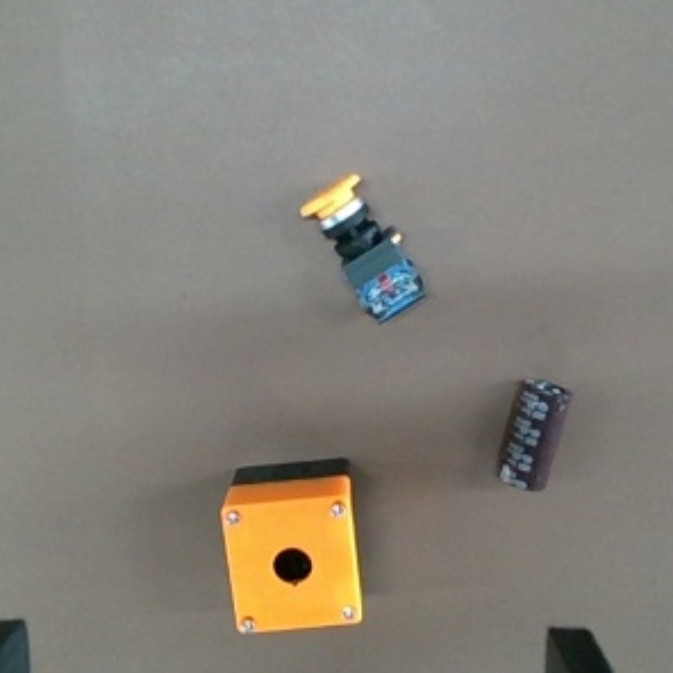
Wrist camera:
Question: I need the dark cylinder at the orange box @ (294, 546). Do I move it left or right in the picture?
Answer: left

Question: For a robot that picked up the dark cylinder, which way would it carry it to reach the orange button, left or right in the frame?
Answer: left

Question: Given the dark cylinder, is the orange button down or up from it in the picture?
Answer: up

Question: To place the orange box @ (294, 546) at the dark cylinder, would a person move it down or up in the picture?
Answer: up

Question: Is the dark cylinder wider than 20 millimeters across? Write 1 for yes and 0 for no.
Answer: 1

